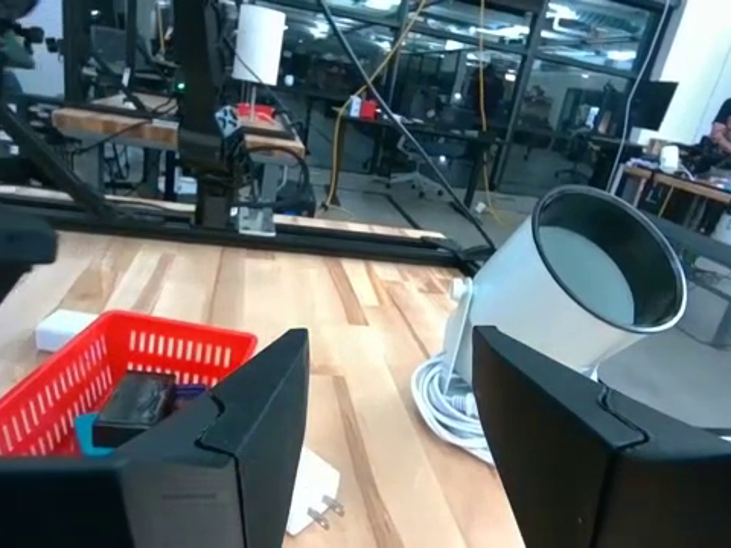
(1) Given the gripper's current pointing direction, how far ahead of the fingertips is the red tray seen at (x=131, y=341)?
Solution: 22.5 cm
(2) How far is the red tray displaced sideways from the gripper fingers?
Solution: left: 17.4 cm
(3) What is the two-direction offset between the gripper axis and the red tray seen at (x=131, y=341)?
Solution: left: 17.4 cm, down: 12.1 cm
